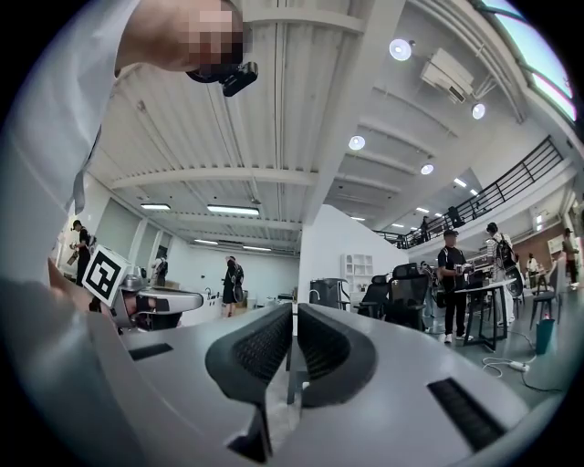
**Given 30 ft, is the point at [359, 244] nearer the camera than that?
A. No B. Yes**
B.

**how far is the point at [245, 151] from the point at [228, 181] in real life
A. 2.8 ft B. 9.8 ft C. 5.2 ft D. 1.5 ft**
A.

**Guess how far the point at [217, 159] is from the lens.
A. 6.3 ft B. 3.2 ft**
A.

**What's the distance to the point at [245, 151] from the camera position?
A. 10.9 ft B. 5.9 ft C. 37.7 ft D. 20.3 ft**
B.

